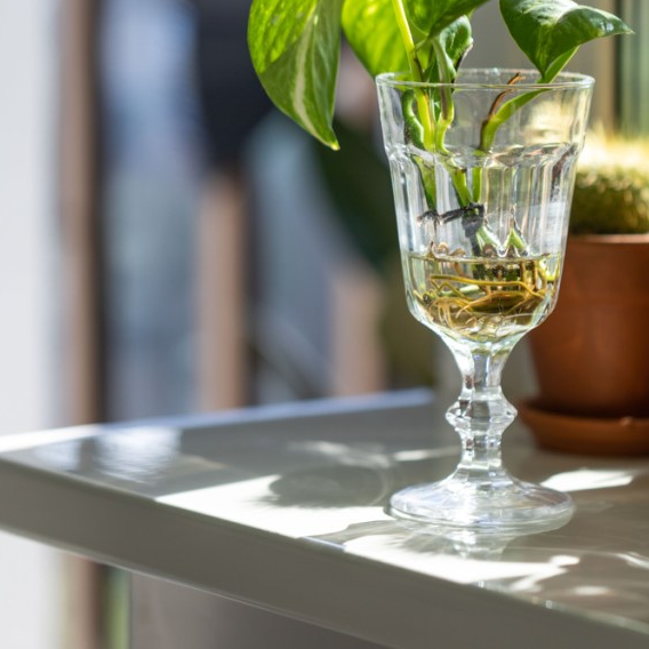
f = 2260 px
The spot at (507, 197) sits 73.9 centimetres from the camera.
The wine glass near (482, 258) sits 74.1 centimetres from the camera.
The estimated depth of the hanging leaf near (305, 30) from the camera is 73.6 centimetres.
